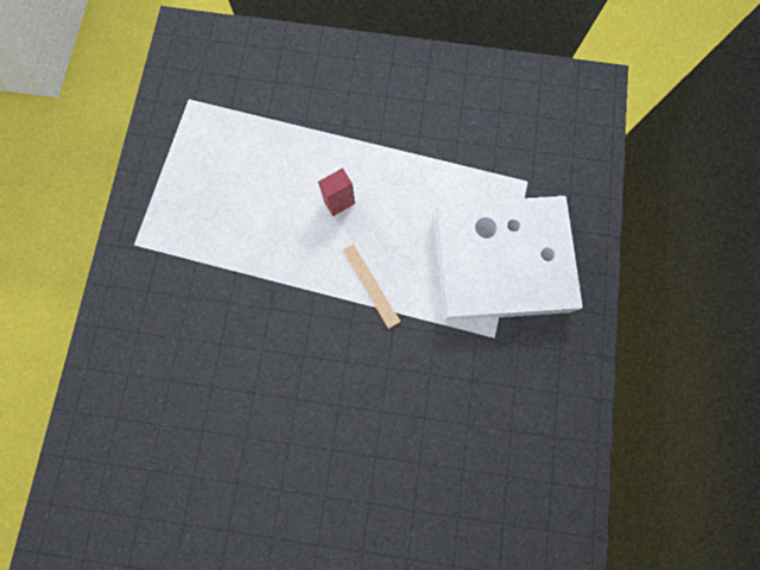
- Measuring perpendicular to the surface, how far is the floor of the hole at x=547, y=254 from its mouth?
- 0.031 meters
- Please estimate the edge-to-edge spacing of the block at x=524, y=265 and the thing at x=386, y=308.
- 0.060 meters
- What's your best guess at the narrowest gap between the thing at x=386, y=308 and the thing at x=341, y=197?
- 0.050 meters
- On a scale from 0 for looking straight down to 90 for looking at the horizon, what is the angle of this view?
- 11 deg
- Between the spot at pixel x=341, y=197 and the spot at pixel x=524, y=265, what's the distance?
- 0.260 meters
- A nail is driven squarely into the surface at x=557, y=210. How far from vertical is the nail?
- 0 deg
